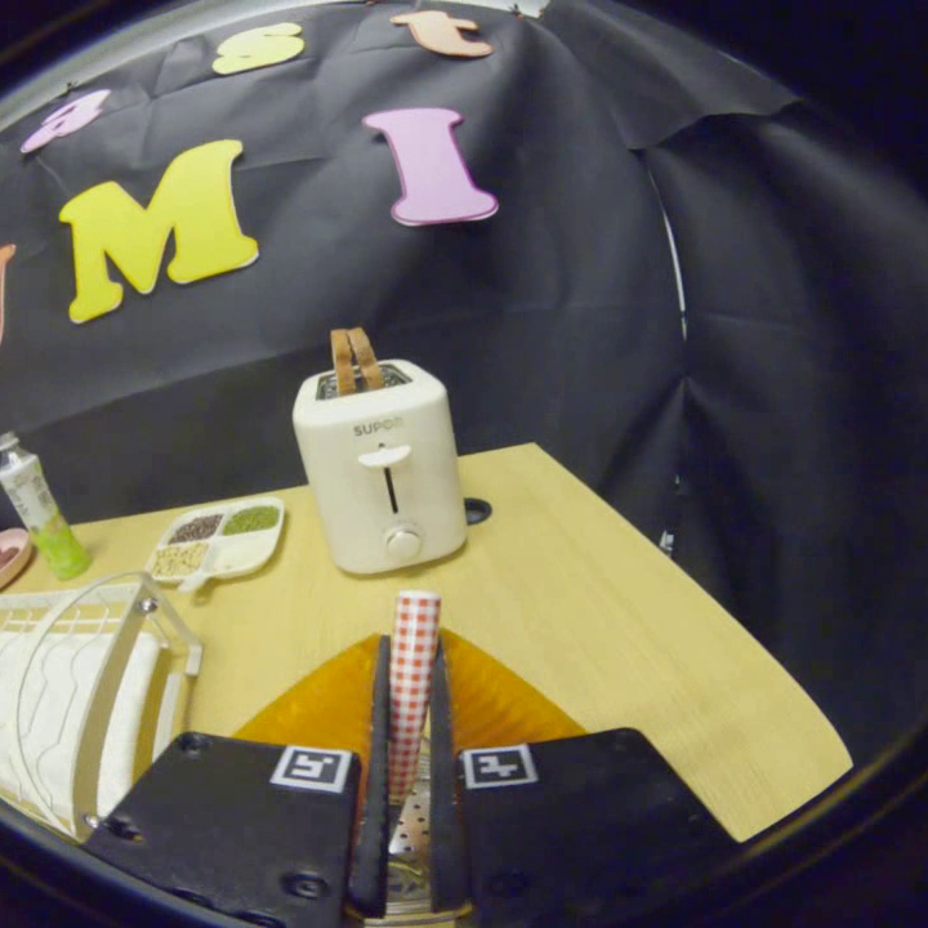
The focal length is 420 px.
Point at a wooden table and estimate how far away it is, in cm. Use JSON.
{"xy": [630, 645], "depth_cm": 23.6}
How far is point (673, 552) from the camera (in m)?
0.782
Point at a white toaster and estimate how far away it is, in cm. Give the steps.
Position in the image: (380, 485)
Edge pixels: (308, 477), (455, 448)
Size in pixels = √((455 − 308)² + (477 − 448)²) = 150 px
Real size ≈ 11.8 cm
Depth = focal length × real size ÷ size in pixels = 420 × 11.8 ÷ 150 = 33.0 cm
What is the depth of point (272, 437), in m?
0.601
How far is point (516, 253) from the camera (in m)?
0.532
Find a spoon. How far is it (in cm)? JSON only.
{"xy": [414, 645], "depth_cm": 11.5}
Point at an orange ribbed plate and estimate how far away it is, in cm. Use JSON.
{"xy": [315, 708], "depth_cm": 9.0}
